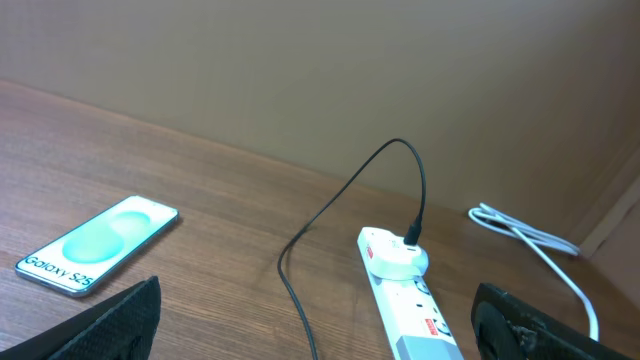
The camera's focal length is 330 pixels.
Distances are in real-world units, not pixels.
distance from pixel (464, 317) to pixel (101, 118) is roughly six hundred sixty-seven millimetres
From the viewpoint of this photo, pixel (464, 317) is three hundred eighty-eight millimetres away.
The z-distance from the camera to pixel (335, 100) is five hundred ninety-four millimetres.
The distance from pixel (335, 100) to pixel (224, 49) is two hundred sixteen millimetres.
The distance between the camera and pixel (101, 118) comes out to five hundred eighty-nine millimetres.
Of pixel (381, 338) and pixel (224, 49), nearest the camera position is pixel (381, 338).
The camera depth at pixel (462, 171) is six hundred thirty-two millimetres.
